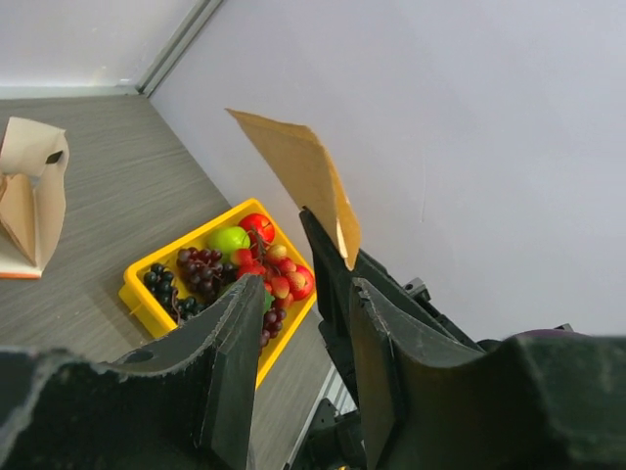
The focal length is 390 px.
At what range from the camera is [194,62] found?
80.7 cm

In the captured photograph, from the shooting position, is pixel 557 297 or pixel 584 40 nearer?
pixel 584 40

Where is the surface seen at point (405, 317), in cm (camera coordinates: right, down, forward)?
(2.4, 2.1, 10.0)

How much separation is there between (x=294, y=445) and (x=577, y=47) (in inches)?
30.97

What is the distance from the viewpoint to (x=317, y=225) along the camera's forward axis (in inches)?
8.55

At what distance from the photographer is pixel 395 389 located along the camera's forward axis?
6.7 cm

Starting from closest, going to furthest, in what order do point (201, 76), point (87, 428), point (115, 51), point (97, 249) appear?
point (87, 428)
point (97, 249)
point (115, 51)
point (201, 76)

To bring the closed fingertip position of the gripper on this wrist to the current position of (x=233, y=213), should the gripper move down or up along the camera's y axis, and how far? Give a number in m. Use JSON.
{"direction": "up", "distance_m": 0.062}

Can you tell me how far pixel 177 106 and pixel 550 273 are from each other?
0.849m

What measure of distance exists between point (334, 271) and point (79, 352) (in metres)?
0.411

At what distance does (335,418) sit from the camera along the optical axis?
0.648 metres

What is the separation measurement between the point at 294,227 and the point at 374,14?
1.456ft

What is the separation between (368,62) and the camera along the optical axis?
704 millimetres

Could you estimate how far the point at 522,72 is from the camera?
63.4 centimetres

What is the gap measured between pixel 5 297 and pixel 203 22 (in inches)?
24.02

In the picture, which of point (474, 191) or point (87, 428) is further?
point (474, 191)

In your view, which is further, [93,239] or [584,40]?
[584,40]

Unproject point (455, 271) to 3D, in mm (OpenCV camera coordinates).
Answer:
(290, 71, 785)

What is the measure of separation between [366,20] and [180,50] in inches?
15.31

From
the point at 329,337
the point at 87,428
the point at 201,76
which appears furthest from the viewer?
the point at 201,76

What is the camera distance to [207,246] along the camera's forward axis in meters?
0.704

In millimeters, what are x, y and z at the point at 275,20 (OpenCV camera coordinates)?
(-74, -414, 728)

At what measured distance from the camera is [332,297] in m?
0.239

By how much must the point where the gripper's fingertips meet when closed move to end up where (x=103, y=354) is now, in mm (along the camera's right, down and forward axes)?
(-265, 132, 334)

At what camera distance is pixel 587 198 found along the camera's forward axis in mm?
666

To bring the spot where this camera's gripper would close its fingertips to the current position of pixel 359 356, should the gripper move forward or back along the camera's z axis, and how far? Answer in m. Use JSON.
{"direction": "back", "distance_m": 0.040}

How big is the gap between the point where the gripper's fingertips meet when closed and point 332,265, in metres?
0.062
